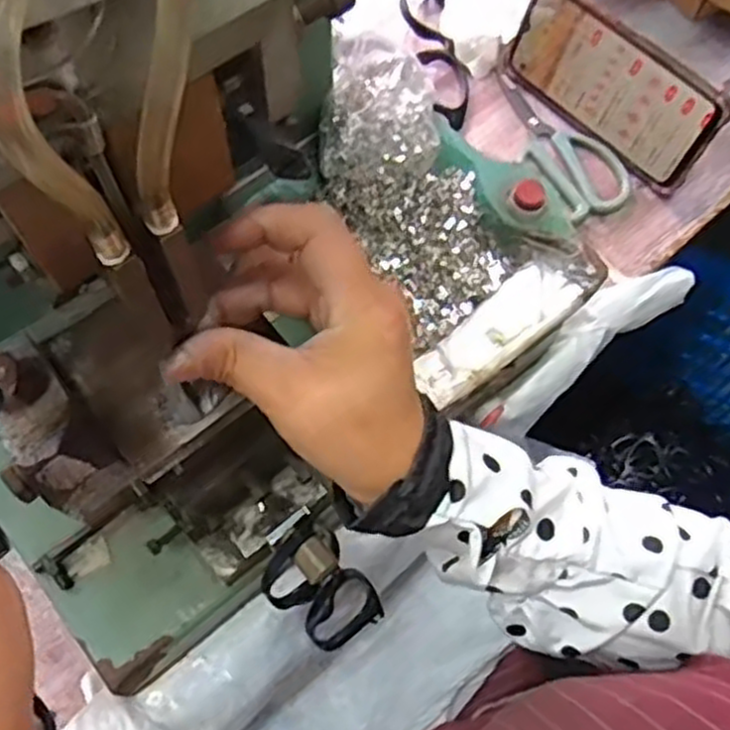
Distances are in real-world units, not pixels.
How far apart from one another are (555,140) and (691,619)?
14.96 inches

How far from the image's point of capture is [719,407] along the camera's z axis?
1.183 metres

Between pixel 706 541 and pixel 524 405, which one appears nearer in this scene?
pixel 706 541

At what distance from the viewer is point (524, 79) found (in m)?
0.604

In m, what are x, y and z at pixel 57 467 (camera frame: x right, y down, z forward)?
(-0.115, 0.038, 0.290)

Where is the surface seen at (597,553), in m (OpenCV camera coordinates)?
(0.097, 0.079, 0.324)

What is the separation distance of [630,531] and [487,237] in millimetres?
212

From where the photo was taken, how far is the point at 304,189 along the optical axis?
0.490 metres

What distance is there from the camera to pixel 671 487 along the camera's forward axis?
112.4 centimetres

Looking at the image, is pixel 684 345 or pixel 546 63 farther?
pixel 684 345

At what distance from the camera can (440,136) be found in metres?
0.490

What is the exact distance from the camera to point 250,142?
398 mm

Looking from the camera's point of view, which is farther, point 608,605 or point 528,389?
point 528,389

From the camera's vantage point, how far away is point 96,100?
0.186 meters

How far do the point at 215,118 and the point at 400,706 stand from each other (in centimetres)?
46.6

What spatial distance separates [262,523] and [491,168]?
262 mm

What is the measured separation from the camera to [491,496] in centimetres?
30.7

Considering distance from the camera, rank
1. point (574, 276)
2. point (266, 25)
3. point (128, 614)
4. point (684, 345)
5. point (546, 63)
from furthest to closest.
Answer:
point (684, 345), point (546, 63), point (574, 276), point (128, 614), point (266, 25)

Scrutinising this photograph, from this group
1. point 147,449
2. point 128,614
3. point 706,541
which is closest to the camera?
point 147,449

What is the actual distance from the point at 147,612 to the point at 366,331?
0.751 ft

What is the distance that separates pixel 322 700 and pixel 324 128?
0.395 m

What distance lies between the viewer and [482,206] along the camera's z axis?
483mm

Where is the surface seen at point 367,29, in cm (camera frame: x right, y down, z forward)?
(0.2, -27.1, 62.6)
